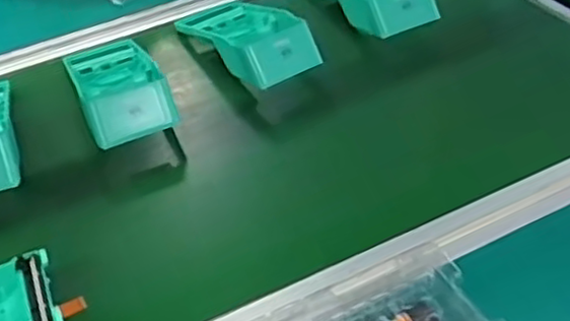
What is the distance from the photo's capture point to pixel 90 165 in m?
0.63

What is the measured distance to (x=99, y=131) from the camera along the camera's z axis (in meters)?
0.62

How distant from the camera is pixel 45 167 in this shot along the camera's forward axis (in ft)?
2.07

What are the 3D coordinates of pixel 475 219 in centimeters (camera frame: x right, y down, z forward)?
(15.4, 4.7, 58.4)

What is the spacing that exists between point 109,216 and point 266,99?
192 millimetres

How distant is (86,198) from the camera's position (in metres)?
0.62

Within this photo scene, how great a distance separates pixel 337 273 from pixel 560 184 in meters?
0.21

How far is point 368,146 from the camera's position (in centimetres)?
109.8

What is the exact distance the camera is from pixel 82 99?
2.086 feet

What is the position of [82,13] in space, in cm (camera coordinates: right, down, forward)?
(-28.7, -20.7, 93.9)

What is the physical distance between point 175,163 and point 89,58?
0.642ft

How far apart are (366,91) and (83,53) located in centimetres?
40.6

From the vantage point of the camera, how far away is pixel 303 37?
0.70 metres

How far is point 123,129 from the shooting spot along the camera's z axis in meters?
0.62

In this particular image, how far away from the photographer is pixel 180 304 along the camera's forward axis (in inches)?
26.50

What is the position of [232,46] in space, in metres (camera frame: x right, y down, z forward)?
(-0.053, -0.115, 0.684)
